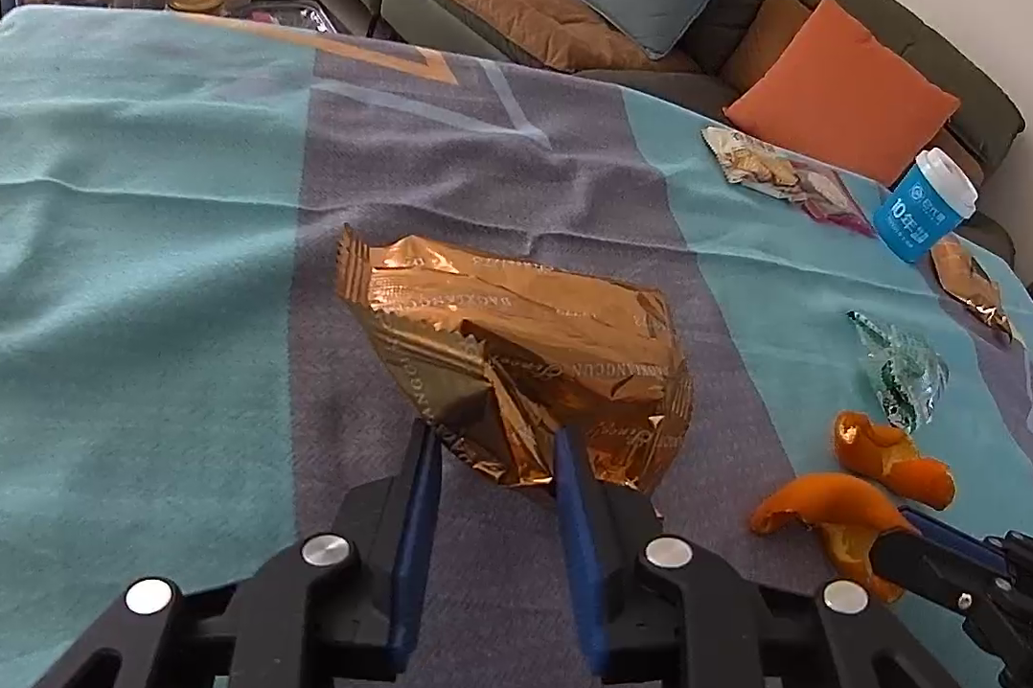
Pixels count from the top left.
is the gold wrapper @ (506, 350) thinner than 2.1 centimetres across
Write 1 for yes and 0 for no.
0
